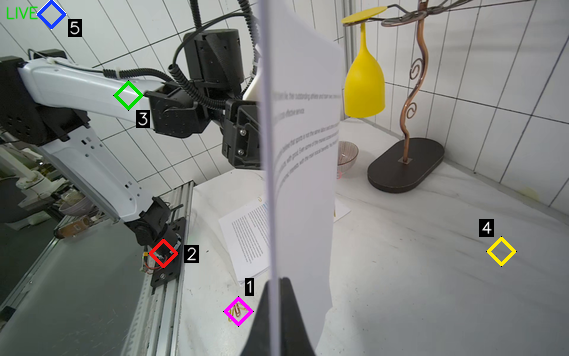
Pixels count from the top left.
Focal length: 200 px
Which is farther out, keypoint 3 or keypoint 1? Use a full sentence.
Of keypoint 3 and keypoint 1, the more remote from the camera is keypoint 1.

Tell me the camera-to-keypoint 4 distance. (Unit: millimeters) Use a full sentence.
From the viewpoint of this photo, keypoint 4 is 333 mm away.

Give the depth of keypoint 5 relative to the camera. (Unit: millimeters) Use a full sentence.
The depth of keypoint 5 is 488 mm.

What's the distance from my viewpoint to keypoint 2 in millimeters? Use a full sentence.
Along the camera's viewing axis, keypoint 2 is 515 mm out.

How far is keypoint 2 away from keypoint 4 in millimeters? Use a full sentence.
The straight-line distance between keypoint 2 and keypoint 4 is 696 mm.

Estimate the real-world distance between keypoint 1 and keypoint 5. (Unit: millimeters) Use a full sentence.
distance from keypoint 1 to keypoint 5 is roughly 785 mm

